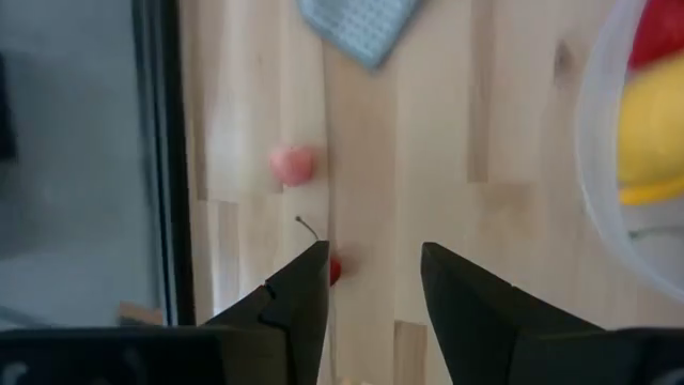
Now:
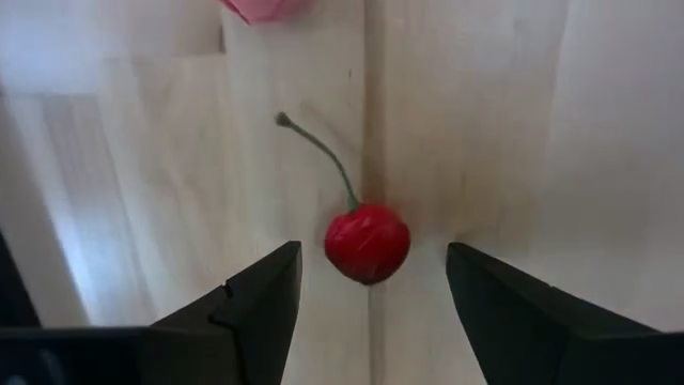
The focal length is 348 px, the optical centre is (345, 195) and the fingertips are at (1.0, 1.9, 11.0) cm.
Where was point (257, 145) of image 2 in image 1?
[288, 230]
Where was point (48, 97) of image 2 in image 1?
[221, 201]
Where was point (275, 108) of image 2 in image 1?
[296, 214]
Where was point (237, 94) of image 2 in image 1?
[284, 209]
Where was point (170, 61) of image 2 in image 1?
[263, 195]
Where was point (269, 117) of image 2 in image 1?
[294, 218]
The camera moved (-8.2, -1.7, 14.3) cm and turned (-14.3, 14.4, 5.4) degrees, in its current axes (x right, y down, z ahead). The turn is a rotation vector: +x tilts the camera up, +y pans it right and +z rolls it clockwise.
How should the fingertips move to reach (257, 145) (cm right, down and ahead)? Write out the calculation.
In image 1: (288, 230)
Lens distortion: small
Without the rotation = (288, 230) rotated by (14.3, -14.4, -5.4) degrees = (191, 152)
Disparity in x = 191 − 257 = -66 px
Pixels from centre = 191 − 345 = -154 px
Depth = (focal length × move right − pixels from centre × move ahead) / disparity = (348 × (-8.2) − (-154) × 14.3) / (-66) = (-2853.6 − (-2202.2)) / (-66) = -651.4 / (-66) = 9.9 cm
Right of the camera = (x − centre x) × depth / focal length = (257 − 345) × 9.9 / 348 = -2.5 cm
Down from the camera = (y − centre y) × depth / focal length = (145 − 195) × 9.9 / 348 = -1.4 cm
From the fingertips = (right, down, depth) − fingertips = (-2.5, -1.4, 9.9) − (1.0, 1.9, 11.0) = (-3.5, -3.3, -1.1) cm
Is that point where the fingertips would close? no
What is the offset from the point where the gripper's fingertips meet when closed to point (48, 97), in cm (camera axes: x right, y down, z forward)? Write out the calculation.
In image 1: (221, 201)
Lens distortion: small
Without the rotation = (221, 201) rotated by (14.3, -14.4, -5.4) degrees = (102, 125)
Disparity in x = 102 − 48 = 54 px
Pixels from centre = 102 − 345 = -243 px
Depth = (focal length × move right − pixels from centre × move ahead) / disparity = (348 × (-8.2) − (-243) × 14.3) / 54 = (-2853.6 − (-3474.9)) / 54 = 621.3 / 54 = 11.5 cm
Right of the camera ≈ -10.0 cm
Down from the camera ≈ -3.3 cm
From the fingertips = (right, down, depth) − fingertips = (-10.0, -3.3, 11.5) − (1.0, 1.9, 11.0) = (-11.0, -5.2, 0.5) cm
Is that point where the fingertips would close? no
